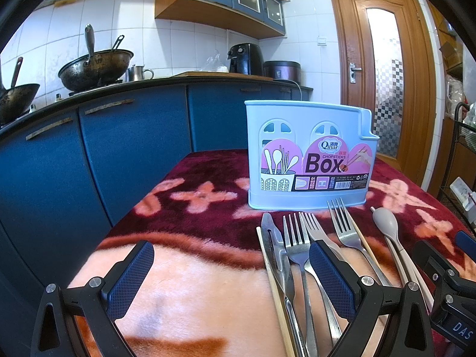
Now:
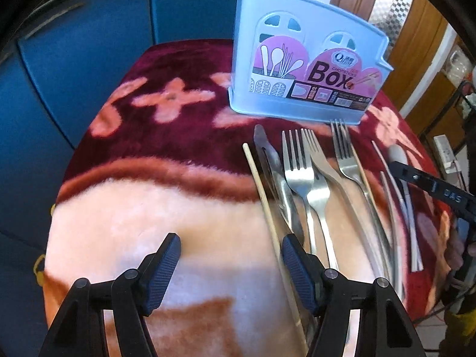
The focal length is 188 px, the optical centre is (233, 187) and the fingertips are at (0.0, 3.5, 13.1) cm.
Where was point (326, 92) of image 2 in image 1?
[324, 180]
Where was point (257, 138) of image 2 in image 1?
[264, 222]
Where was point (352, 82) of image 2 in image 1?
[345, 164]
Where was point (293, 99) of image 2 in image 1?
[298, 192]
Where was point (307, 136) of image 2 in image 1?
[306, 218]
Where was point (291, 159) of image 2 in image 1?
[291, 236]
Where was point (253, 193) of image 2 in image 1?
[257, 263]
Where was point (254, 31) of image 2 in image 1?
[257, 139]
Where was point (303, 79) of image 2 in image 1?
[301, 172]
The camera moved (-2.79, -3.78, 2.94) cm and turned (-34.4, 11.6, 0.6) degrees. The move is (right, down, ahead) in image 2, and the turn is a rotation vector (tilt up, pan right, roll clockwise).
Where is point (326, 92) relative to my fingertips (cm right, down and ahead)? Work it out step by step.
In image 1: (324, 180)
Lens distortion: too large to triangulate
Estimated depth: about 16.8 cm
Right of the camera: about 10.3 cm
Down from the camera: about -10.3 cm
From the fingertips = (right, down, depth) - fingertips = (10.3, -10.3, 16.8) - (0.0, 3.5, 13.1) = (10.3, -13.8, 3.7) cm
Between the fingers? no
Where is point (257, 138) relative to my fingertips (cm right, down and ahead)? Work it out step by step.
In image 1: (264, 222)
Lens distortion: too large to triangulate
Estimated depth: about 16.3 cm
Right of the camera: about 2.2 cm
Down from the camera: about -4.4 cm
From the fingertips = (right, down, depth) - fingertips = (2.2, -4.4, 16.3) - (0.0, 3.5, 13.1) = (2.2, -7.9, 3.2) cm
Between the fingers? no
